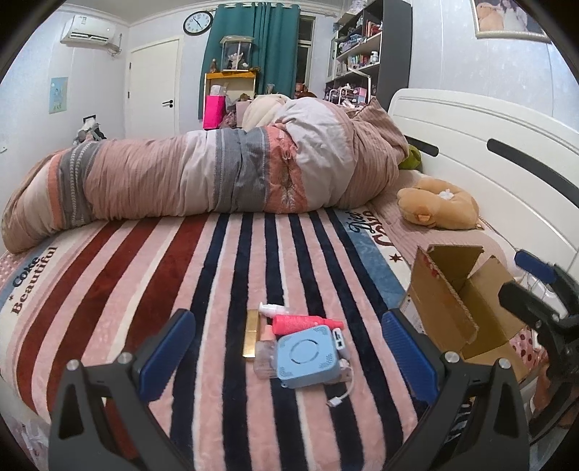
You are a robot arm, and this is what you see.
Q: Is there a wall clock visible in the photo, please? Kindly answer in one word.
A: Yes
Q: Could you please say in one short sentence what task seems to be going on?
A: The robot seems to be getting ready to pack the small items on the bed into a box.
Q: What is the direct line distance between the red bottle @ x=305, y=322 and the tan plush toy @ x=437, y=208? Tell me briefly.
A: Around 46.9 centimeters, point to point.
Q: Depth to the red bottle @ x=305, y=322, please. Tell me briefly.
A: 32.1 centimeters or so.
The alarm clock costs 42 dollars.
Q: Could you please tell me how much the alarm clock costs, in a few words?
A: It costs 42 dollars.
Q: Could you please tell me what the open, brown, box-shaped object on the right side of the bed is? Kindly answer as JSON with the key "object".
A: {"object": "cardboard box"}
